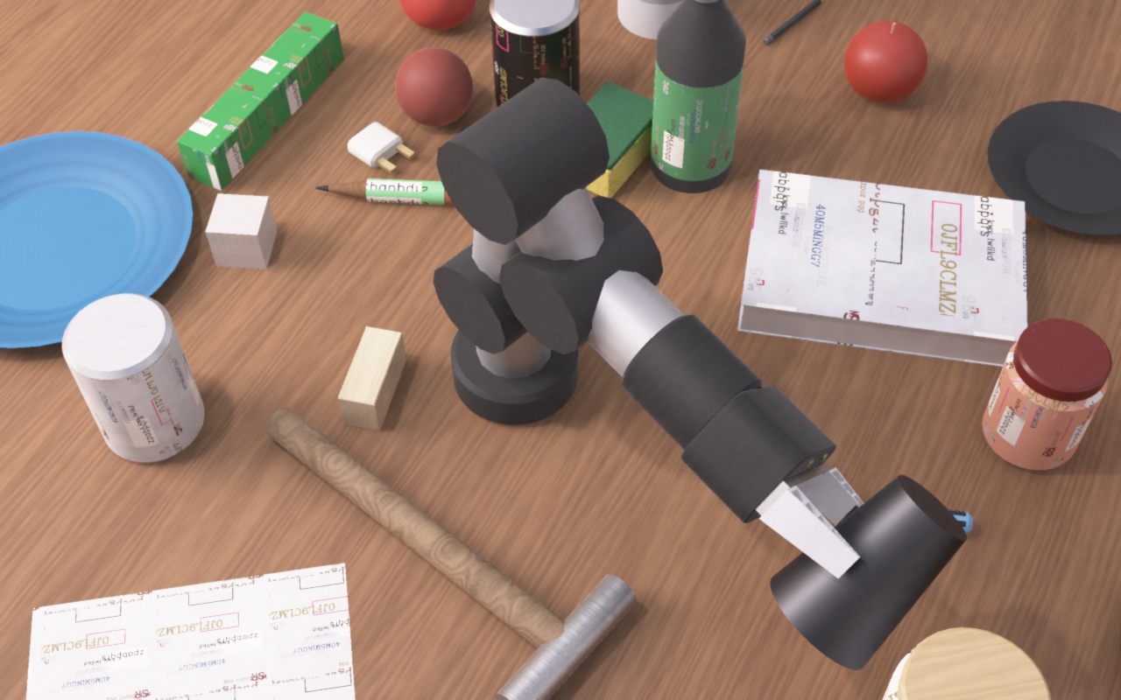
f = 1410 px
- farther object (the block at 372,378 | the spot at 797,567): The block at 372,378.
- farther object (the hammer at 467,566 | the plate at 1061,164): The plate.
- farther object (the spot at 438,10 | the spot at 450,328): The spot at 438,10.
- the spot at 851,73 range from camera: 121 centimeters.
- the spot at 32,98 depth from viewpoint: 125 centimeters.
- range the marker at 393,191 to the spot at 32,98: 36 centimeters.
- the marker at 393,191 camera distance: 115 centimeters.
